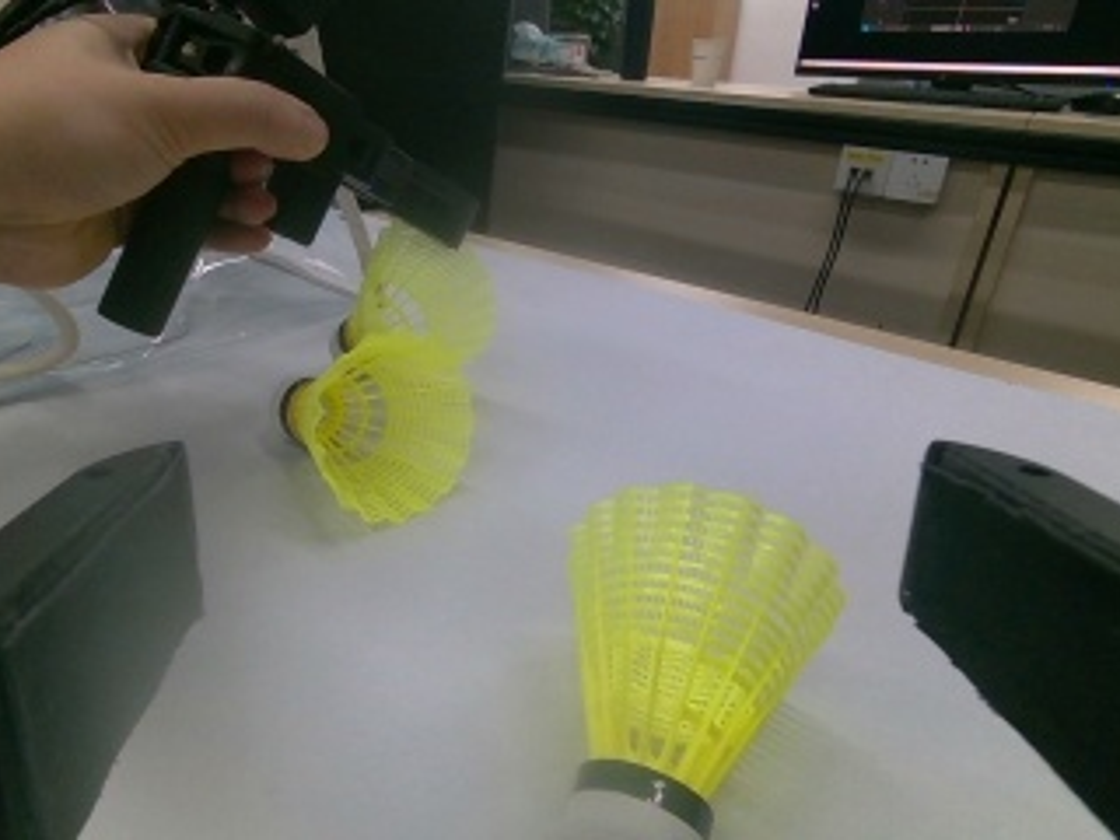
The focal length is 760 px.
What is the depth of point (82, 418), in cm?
31.9
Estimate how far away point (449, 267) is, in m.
0.325
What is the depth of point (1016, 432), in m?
0.336
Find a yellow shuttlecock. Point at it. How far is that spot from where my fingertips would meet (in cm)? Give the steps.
Where the fingertips would meet: at (542, 463), depth ≈ 11.2 cm
Yellow shuttlecock: at (421, 285), depth ≈ 32.3 cm
Forward = object depth - fingertip depth = 32.3 - 11.2 = 21.1 cm
Right of the fingertips ≈ -3.5 cm
Down from the fingertips ≈ -6.3 cm
Straight-line distance = √(forward² + right² + down²) = √(21.1² + (-3.5)² + (-6.3)²) = 22.3 cm
